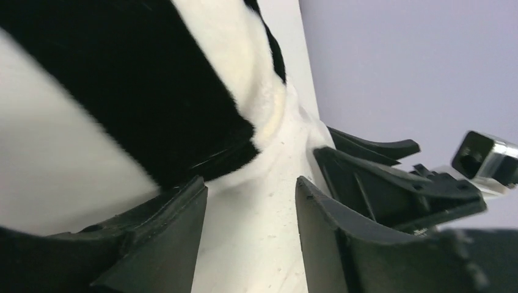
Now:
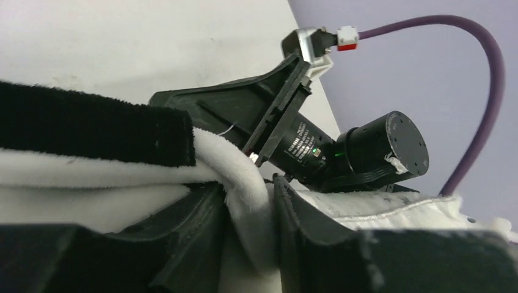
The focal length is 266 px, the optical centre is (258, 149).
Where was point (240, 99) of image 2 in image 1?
moved
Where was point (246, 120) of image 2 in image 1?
moved
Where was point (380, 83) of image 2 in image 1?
[365, 114]
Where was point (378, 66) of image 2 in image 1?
[367, 97]
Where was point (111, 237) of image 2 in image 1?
on the gripper
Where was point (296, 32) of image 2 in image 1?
moved
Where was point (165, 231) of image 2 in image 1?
on the gripper
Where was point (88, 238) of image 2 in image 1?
on the gripper
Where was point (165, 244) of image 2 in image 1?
on the gripper
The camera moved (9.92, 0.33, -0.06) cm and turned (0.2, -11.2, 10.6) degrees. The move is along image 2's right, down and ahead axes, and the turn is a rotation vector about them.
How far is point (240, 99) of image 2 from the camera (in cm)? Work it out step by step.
Same point in image 1: it moved, so can't triangulate
Depth ≈ 20.1 cm
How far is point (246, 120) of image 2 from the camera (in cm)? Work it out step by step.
Same point in image 1: it moved, so can't triangulate
Depth ≈ 20.0 cm
